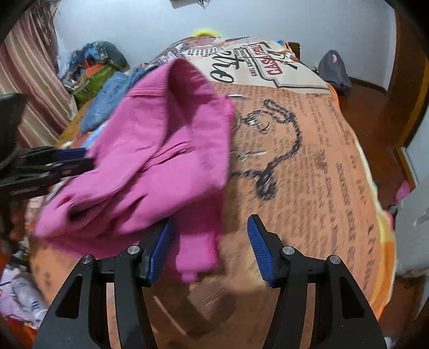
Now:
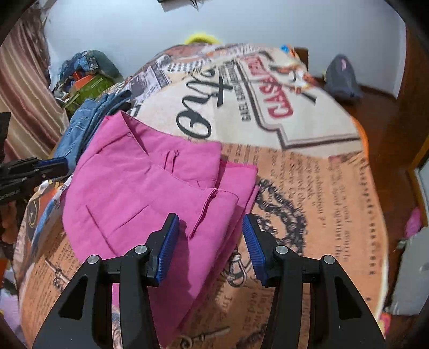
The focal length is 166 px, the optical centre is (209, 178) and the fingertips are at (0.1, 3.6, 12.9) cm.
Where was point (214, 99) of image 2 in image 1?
[233, 65]
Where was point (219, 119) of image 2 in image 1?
[238, 74]
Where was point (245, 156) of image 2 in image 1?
[255, 90]
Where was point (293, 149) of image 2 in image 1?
[283, 87]
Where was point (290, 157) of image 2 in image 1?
[282, 91]
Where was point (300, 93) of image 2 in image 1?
[287, 64]
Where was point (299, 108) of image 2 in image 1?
[286, 71]
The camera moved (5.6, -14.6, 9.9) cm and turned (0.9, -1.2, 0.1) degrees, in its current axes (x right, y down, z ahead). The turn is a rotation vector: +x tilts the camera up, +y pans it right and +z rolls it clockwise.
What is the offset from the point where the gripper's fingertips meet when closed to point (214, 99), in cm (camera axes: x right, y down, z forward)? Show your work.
In image 1: (233, 65)
Lens distortion: too large to triangulate
Depth by eye ≈ 23.3 cm
Right of the camera ≈ 0.7 cm
Down from the camera ≈ -12.0 cm
From the fingertips = (right, down, depth) − fingertips = (0.7, -12.0, 23.3) − (0.1, 3.6, 12.9) = (0.6, -15.6, 10.4) cm
Would closing now pinch that exact spot? no
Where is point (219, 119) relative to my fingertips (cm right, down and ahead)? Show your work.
In image 1: (238, 74)
Lens distortion: too large to triangulate
Depth by eye ≈ 21.9 cm
Right of the camera ≈ 1.4 cm
Down from the camera ≈ -8.1 cm
From the fingertips = (right, down, depth) − fingertips = (1.4, -8.1, 21.9) − (0.1, 3.6, 12.9) = (1.3, -11.7, 9.0) cm
Would closing now pinch that exact spot? no
